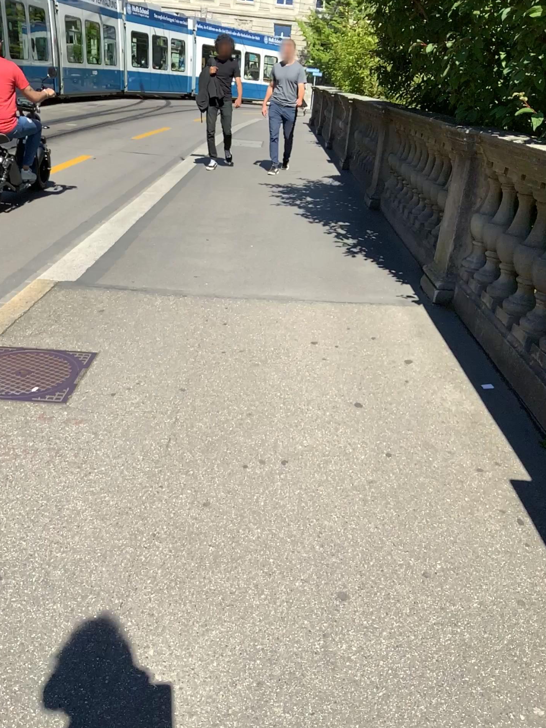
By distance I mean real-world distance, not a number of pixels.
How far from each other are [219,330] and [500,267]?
1597 mm

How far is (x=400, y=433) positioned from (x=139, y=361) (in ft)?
4.20

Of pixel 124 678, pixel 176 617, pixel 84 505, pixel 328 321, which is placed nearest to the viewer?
pixel 124 678

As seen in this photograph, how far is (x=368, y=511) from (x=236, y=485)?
46 centimetres

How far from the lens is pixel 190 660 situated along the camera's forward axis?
58.3 inches

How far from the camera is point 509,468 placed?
230 cm

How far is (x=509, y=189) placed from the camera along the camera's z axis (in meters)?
3.26

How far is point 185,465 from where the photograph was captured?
221cm

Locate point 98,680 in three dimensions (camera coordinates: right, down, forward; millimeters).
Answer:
(-403, 733, 1420)

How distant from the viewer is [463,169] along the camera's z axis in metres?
3.82

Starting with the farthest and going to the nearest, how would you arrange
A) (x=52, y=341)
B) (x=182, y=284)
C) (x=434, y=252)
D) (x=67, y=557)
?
(x=434, y=252), (x=182, y=284), (x=52, y=341), (x=67, y=557)

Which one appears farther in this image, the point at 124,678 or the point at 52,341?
the point at 52,341

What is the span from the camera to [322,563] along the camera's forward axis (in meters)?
1.81

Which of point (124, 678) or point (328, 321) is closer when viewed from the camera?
point (124, 678)

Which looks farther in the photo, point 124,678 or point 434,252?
point 434,252

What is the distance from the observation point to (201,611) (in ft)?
5.30

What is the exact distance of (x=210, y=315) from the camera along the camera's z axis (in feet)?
11.6

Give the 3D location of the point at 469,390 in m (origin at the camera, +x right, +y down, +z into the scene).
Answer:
(0.93, 0.13, 2.90)

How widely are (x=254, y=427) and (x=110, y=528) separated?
760 millimetres

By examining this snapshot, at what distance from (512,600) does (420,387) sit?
1305 mm

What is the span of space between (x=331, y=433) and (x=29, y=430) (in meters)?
1.17

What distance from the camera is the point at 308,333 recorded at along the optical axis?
3.40 metres

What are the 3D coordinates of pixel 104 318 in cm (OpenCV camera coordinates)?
(-93, -25, 340)
